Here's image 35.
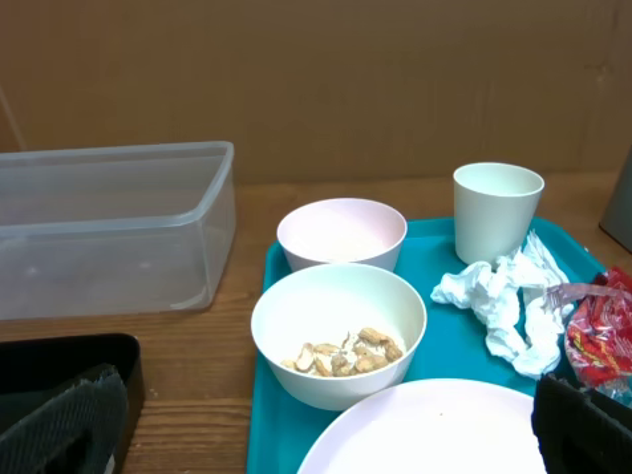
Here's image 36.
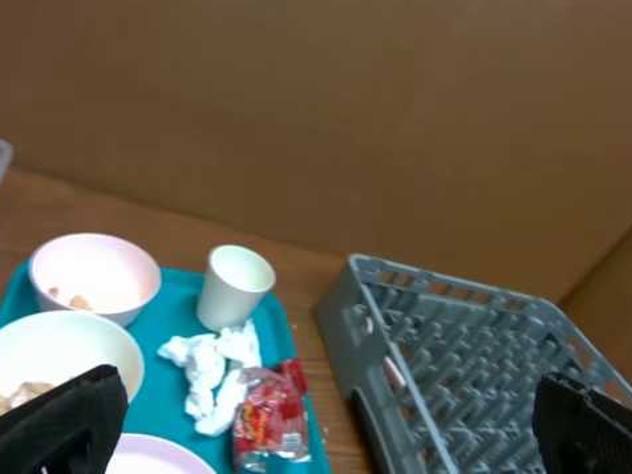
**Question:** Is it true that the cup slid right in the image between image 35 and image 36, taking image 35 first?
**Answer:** no

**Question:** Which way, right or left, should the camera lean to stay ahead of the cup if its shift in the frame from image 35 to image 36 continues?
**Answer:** left

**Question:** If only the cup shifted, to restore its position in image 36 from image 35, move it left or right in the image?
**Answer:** left

